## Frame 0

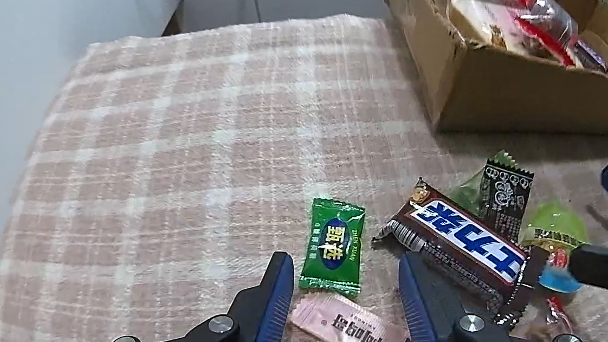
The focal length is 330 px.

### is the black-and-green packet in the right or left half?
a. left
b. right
b

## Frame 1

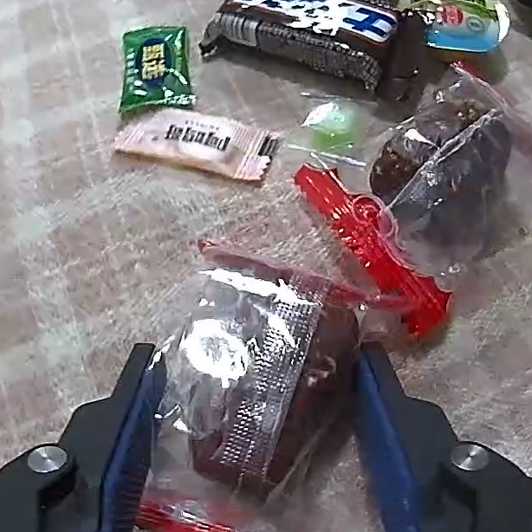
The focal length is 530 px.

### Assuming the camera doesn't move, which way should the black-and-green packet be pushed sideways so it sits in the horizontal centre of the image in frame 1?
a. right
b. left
a

